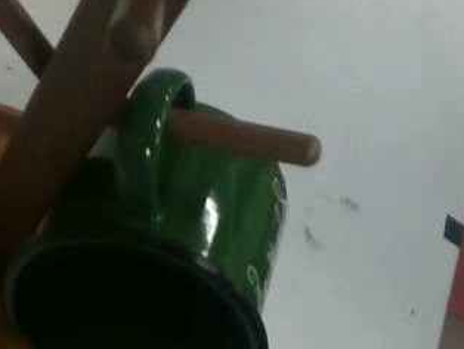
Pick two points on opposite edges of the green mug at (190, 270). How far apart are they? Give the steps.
True size ≈ 7.7 cm
Opposite edges: (69, 185), (262, 321)
Size in pixels = √((262 − 69)² + (321 − 185)²) = 236 px
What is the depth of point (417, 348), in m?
0.49
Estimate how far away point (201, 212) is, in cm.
27.9
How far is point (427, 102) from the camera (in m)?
0.57
